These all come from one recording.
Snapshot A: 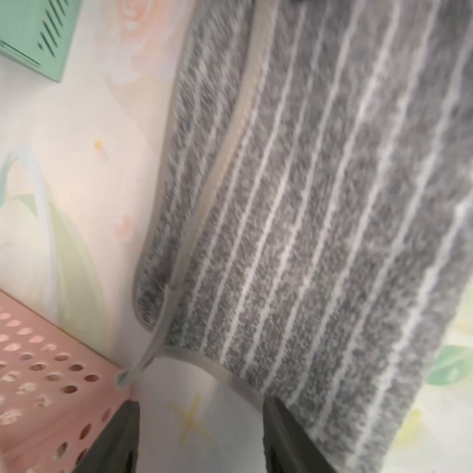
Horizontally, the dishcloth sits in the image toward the right.
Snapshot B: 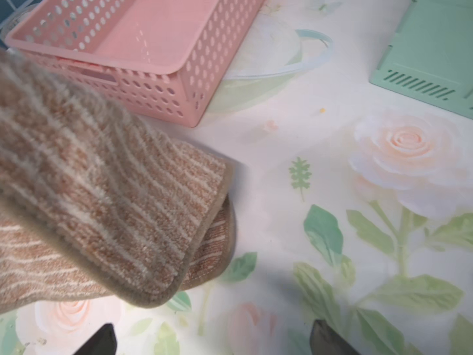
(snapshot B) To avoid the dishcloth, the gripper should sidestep right.
